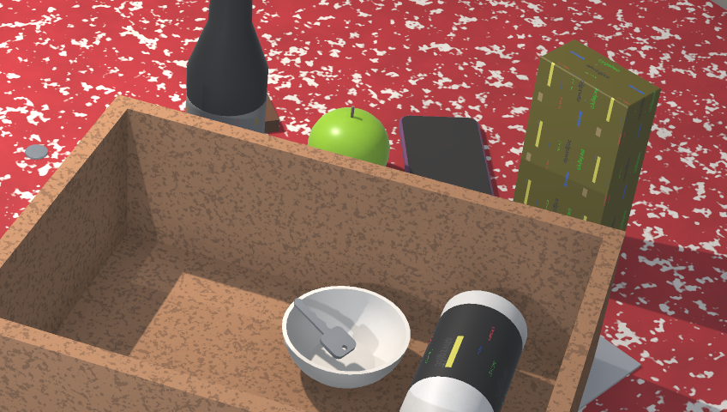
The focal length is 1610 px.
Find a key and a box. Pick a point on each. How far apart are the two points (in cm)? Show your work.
Key: pixel (328, 336), depth ≈ 112.7 cm
Box: pixel (585, 136), depth ≈ 117.5 cm
Gap across the image ≈ 23.4 cm
Depth gap = 117.5 - 112.7 = 4.8 cm
Straight-line distance = √(gap across the image² + depth gap²) = √(23.4² + 4.8²) = 23.9 cm
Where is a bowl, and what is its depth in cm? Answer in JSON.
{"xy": [361, 322], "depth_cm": 116.3}
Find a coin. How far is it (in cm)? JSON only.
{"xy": [36, 152], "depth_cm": 131.0}
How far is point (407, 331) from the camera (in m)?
1.128
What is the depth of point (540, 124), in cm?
120.4
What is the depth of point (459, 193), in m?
1.122
